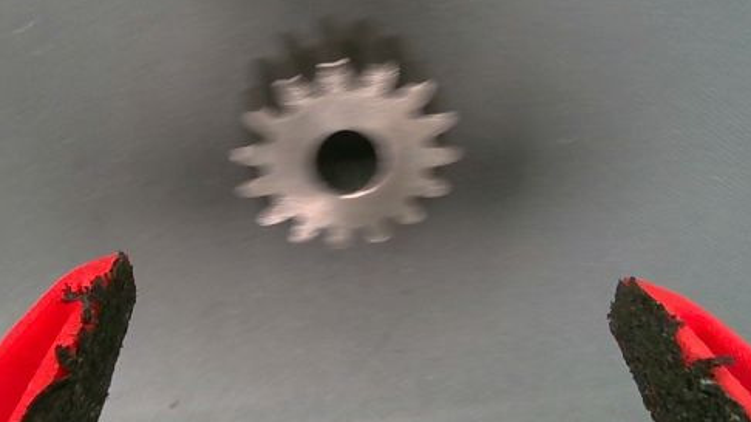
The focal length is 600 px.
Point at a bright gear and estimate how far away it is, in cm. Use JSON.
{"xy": [345, 153], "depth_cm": 12.0}
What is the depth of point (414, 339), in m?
0.175
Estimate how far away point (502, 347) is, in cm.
18.0
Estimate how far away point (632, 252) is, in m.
0.164
